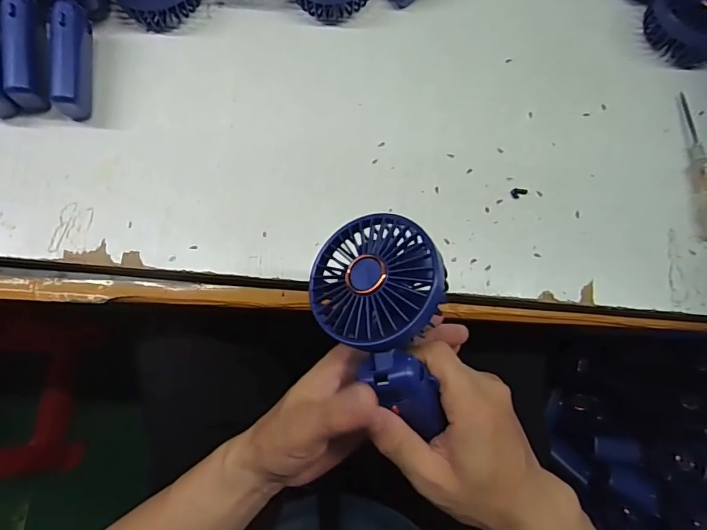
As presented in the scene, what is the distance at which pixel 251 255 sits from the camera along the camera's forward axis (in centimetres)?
38.7

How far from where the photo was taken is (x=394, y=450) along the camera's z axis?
25.6 cm

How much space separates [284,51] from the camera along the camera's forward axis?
0.442 metres

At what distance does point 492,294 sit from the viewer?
15.48 inches

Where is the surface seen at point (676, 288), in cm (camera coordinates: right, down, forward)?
(28.3, 2.1, 40.3)

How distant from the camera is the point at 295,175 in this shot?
0.409 m

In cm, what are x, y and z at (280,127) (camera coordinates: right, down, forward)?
(-7.0, -13.2, 41.9)

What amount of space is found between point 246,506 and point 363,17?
455 mm

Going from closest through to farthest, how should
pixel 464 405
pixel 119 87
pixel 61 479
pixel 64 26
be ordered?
pixel 464 405 < pixel 64 26 < pixel 119 87 < pixel 61 479

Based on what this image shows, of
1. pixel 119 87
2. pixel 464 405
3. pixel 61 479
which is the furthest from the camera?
pixel 61 479

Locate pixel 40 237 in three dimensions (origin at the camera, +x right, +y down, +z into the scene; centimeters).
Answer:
(-27.9, -2.4, 37.8)

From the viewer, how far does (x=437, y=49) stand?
1.468 feet

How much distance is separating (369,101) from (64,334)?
1.034 m

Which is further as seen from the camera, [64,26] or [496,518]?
[64,26]

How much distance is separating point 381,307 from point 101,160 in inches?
12.31

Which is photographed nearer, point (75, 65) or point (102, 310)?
point (75, 65)

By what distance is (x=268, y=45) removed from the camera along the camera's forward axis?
0.442 meters

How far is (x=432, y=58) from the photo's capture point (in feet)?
1.455

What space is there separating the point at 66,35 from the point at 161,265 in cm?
21.4

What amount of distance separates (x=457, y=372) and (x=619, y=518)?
65.4 centimetres

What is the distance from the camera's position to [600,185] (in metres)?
0.425

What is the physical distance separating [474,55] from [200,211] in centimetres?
31.0
